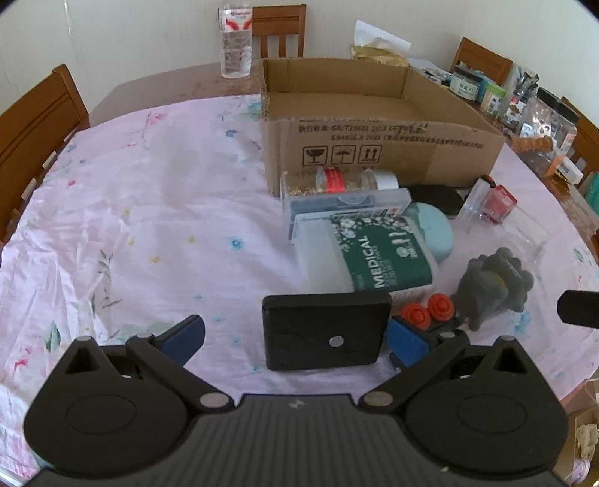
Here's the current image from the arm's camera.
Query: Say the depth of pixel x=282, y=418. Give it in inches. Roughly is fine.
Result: 2
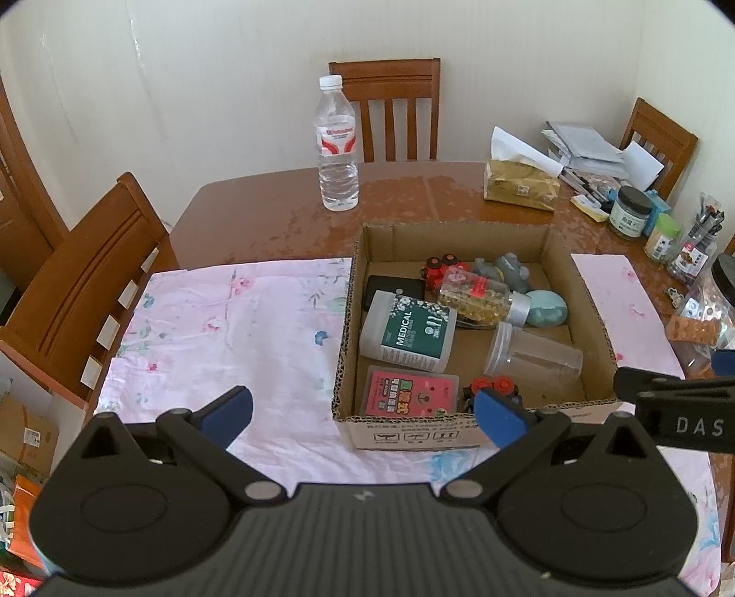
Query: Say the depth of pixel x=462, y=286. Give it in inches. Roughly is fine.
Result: 13
